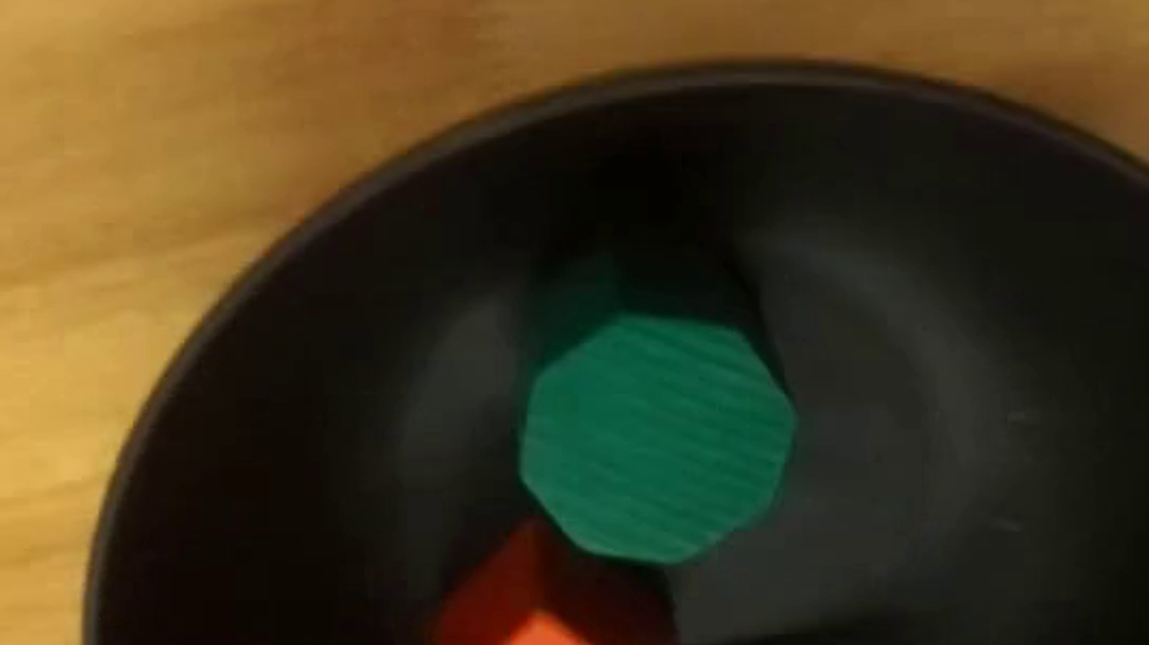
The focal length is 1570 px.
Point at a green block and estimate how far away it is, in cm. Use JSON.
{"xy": [657, 431], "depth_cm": 21.8}
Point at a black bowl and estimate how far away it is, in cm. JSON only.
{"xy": [1075, 528], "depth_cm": 24.8}
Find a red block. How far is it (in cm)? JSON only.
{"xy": [551, 635], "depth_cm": 24.1}
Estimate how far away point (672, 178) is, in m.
0.230
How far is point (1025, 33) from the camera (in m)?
0.231
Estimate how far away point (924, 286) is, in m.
0.240
